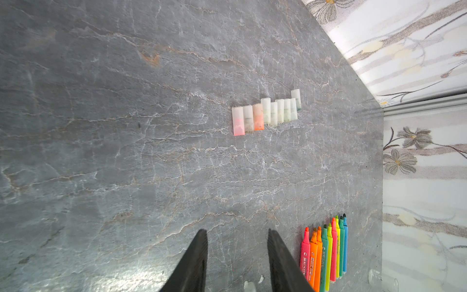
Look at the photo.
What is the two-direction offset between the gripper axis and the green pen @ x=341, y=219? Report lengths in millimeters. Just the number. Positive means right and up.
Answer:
248, -237
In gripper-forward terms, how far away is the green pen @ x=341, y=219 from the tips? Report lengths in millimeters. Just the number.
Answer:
209
